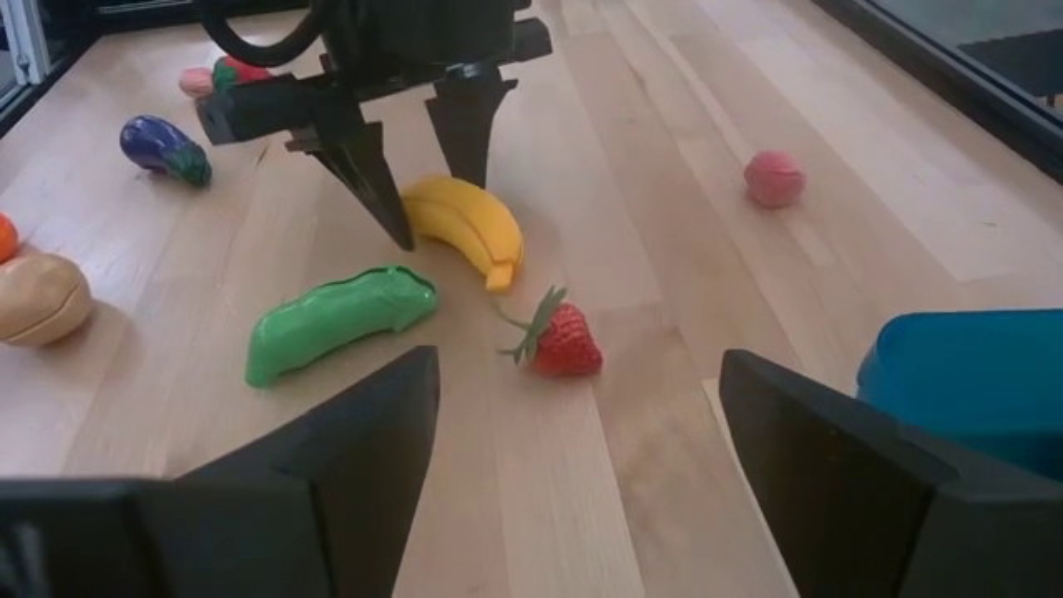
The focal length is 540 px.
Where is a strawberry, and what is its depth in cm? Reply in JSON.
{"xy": [558, 348], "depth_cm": 23.5}
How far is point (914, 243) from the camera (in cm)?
28.5
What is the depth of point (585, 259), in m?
0.298
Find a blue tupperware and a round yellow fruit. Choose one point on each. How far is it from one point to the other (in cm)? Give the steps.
Blue tupperware: at (960, 371), depth ≈ 18.9 cm
Round yellow fruit: at (45, 298), depth ≈ 26.6 cm
Gap in the image plane ≈ 39.6 cm
Depth gap = 26.6 - 18.9 = 7.7 cm
Straight-line distance = sqrt(gap in the image plane^2 + depth gap^2) = sqrt(39.6^2 + 7.7^2) = 40.3 cm
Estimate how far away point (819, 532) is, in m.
0.078
